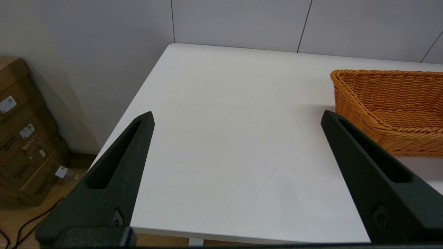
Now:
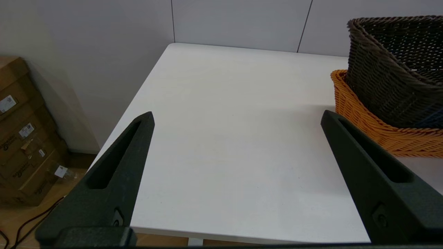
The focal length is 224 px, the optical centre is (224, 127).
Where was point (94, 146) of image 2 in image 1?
[95, 146]
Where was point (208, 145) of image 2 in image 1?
[208, 145]
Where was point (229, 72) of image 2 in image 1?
[229, 72]
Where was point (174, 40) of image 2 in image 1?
[174, 40]
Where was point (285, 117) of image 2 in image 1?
[284, 117]
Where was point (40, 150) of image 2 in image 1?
[40, 150]
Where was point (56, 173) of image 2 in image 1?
[56, 173]
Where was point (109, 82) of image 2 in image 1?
[109, 83]
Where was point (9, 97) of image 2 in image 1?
[10, 97]
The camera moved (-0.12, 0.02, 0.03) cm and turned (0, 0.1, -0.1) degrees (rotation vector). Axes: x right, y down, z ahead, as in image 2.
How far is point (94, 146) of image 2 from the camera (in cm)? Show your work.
Same point in image 1: (95, 146)
Lens distortion: small
Without the rotation = (95, 146) rotated by (0, -0.1, 0.1) degrees = (94, 146)
Disparity in x = 94 - 94 = 0 px, too small to triangulate
Depth: about 110.9 cm
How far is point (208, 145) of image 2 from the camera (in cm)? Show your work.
Same point in image 1: (208, 145)
Lens distortion: small
Without the rotation = (208, 145) rotated by (0, -0.1, 0.1) degrees = (208, 145)
Disparity in x = 208 - 208 = 0 px, too small to triangulate
Depth: about 39.0 cm
